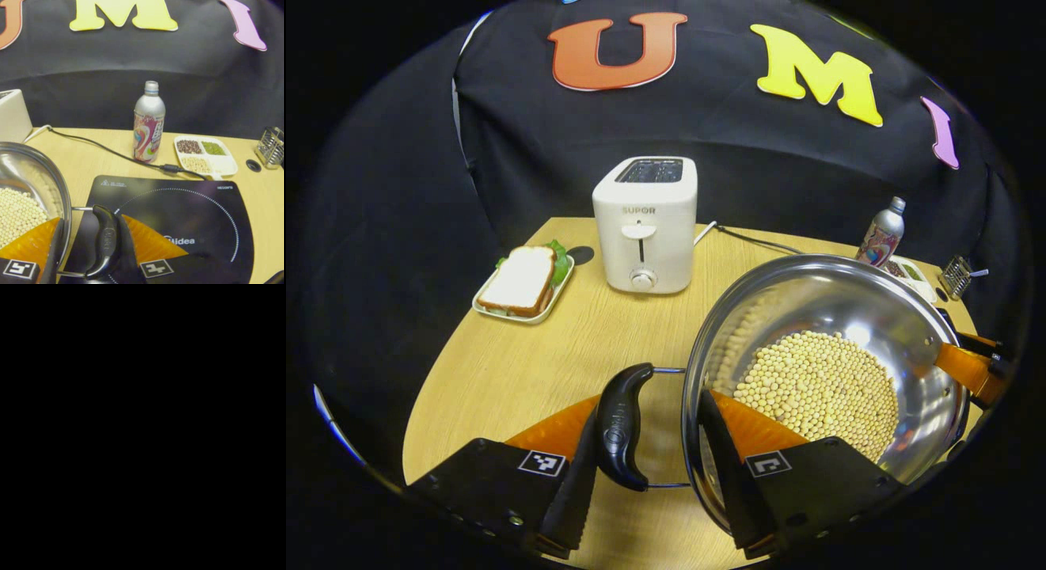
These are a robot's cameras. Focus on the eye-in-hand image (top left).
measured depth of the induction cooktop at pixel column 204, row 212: 24.0 centimetres
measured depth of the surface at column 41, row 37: 42.5 centimetres
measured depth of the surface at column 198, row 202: 25.8 centimetres
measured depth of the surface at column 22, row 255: 5.7 centimetres
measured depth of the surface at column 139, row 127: 36.3 centimetres
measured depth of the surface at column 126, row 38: 48.1 centimetres
